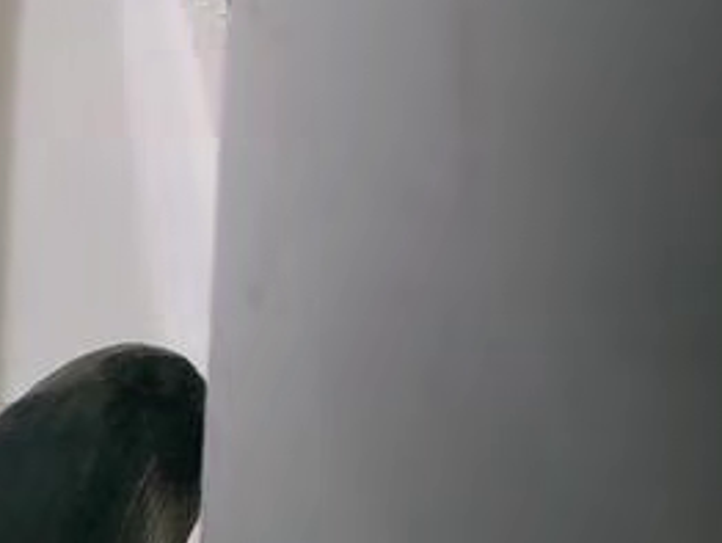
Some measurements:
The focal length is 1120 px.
Can you tell how far the leg @ (654, 243) is from the camera? [centimeters] -> 4.0 centimetres
Give an estimate of the distance between the leg @ (654, 243) and the point at (73, 20). [centimeters] -> 20.5 centimetres
The point at (73, 20) or the point at (224, 412), farther from camera? -> The point at (73, 20)
In this picture, how far from the camera is the point at (486, 59)? [centimeters] -> 3.9 centimetres
What distance separates the point at (436, 100) from the camera? [centimeters] -> 4.0 centimetres
Give me the range from the camera to the point at (486, 450). [centimeters] -> 4.5 centimetres
Is the point at (497, 1) less than 2 centimetres out from the lens? -> No
